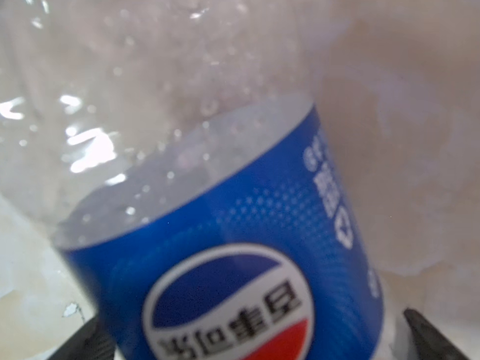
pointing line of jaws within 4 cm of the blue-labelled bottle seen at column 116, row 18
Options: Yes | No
No
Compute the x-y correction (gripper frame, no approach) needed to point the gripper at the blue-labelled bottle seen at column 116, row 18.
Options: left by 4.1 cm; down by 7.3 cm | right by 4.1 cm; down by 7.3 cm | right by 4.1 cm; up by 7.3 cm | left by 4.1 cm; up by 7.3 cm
left by 4.1 cm; up by 7.3 cm
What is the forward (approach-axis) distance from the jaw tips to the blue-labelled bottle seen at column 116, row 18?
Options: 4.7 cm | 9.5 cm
4.7 cm
